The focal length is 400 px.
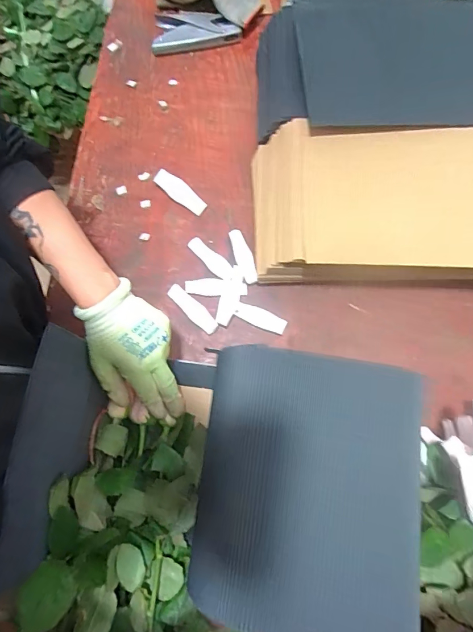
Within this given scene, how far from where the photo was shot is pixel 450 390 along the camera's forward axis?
561mm

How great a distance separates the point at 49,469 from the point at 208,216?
42.2 centimetres

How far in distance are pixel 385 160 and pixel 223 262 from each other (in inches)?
10.20

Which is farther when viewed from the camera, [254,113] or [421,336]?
[254,113]

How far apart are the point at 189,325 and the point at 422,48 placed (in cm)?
58.0

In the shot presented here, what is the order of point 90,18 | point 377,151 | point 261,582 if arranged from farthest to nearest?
point 90,18 > point 377,151 > point 261,582

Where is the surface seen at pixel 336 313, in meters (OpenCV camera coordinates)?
(0.148, -0.004, 0.588)

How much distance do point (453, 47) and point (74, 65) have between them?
36.58 inches

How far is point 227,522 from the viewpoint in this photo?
32.3 centimetres

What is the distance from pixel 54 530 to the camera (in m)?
0.383

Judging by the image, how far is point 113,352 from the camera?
41.7cm

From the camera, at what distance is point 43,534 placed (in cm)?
36.7

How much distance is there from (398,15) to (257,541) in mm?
739

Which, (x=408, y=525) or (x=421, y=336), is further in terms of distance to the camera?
(x=421, y=336)

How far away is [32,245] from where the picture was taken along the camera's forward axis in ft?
1.307

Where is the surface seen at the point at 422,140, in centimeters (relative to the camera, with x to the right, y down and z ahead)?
(25.0, -23.6, 53.4)

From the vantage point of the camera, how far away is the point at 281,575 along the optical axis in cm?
29.4

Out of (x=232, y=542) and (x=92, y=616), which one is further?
(x=92, y=616)

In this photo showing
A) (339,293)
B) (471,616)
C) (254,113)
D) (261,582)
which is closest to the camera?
(261,582)

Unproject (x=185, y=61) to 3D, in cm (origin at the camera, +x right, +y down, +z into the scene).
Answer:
(-8.9, -44.7, 69.6)

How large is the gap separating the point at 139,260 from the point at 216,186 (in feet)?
0.567

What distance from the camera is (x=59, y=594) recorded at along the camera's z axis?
13.95 inches

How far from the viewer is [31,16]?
1107 mm
